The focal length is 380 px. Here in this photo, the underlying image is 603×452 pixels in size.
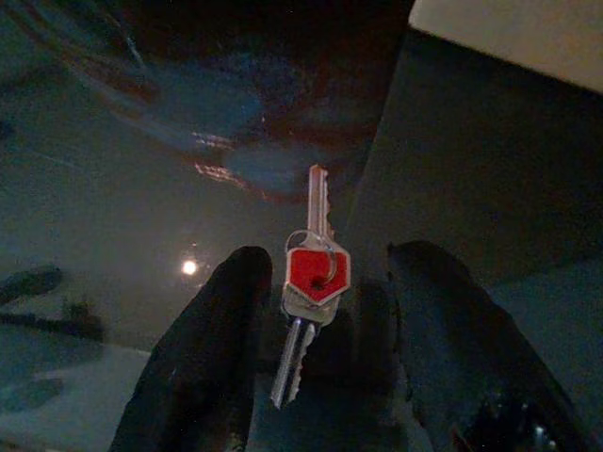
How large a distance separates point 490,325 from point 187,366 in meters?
0.054

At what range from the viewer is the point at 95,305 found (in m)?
0.148

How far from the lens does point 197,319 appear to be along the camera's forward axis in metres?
0.069

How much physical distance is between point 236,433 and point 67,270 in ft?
0.404

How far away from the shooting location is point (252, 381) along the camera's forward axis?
69mm

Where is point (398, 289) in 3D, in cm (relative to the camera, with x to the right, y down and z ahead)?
(2.3, 1.6, 9.2)

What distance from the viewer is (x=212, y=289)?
0.077 m

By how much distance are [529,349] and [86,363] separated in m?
0.143

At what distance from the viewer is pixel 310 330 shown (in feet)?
0.327

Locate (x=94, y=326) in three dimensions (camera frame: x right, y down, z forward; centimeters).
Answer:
(-7.9, 4.0, 14.5)

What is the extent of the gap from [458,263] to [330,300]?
0.107 ft

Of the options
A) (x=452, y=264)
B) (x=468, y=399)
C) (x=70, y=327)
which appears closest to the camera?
(x=468, y=399)

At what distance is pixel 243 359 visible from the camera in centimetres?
6.8

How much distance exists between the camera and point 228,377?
2.53 inches

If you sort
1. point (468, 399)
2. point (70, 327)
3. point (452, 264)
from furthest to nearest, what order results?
point (70, 327) > point (452, 264) > point (468, 399)

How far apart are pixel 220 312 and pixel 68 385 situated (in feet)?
0.339

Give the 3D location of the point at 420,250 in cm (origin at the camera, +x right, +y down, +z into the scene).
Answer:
(2.9, 0.7, 9.3)

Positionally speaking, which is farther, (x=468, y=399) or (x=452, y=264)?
(x=452, y=264)

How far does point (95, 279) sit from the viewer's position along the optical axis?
0.152 meters

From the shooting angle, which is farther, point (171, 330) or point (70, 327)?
point (70, 327)

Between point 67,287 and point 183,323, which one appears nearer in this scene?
point 183,323

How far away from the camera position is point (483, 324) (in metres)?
0.070
